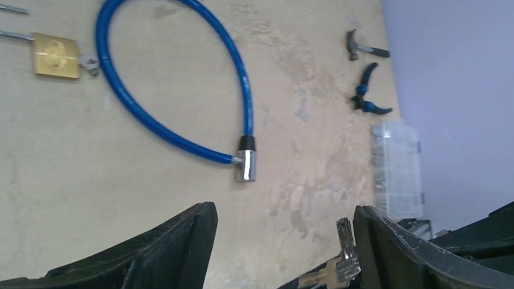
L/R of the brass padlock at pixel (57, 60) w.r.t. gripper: left
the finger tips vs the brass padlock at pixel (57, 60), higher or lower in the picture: lower
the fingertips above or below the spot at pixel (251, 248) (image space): above
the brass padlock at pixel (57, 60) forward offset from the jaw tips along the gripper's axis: 17cm
